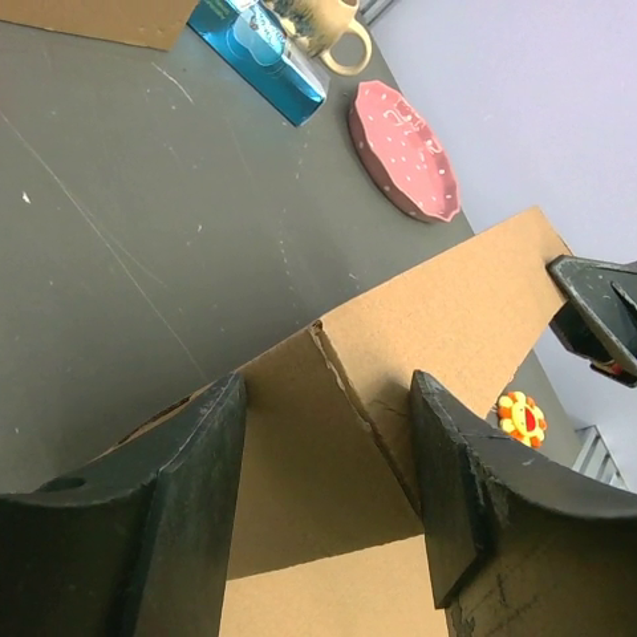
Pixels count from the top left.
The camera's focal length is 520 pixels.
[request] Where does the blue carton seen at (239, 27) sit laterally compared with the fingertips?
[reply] left by 8.0 centimeters
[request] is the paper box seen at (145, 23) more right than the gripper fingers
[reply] no
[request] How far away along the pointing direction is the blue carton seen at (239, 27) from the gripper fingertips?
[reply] about 40.9 centimeters
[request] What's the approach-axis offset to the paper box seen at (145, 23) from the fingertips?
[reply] about 32.9 centimeters
